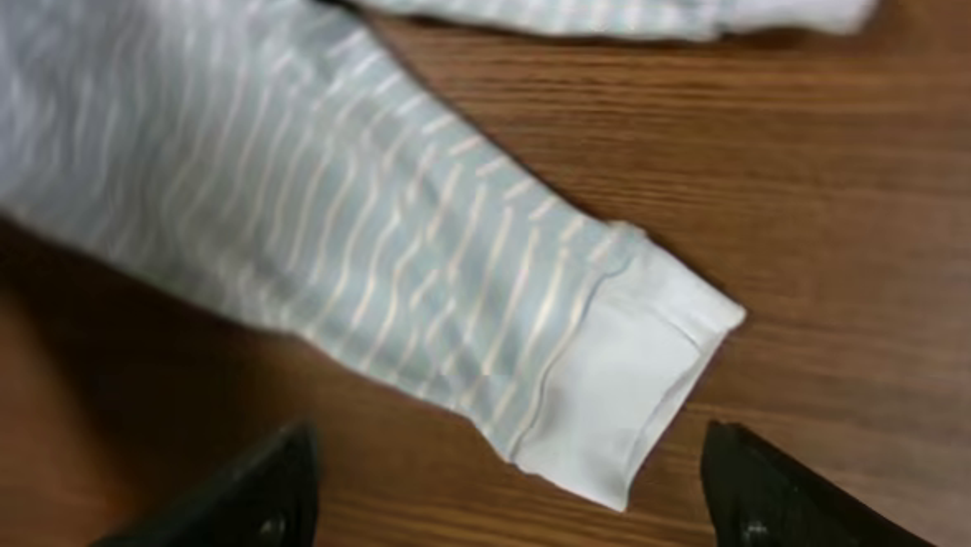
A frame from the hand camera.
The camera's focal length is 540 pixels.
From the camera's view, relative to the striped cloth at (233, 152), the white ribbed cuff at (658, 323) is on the right.
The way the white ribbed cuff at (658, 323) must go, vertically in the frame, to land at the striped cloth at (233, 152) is up.
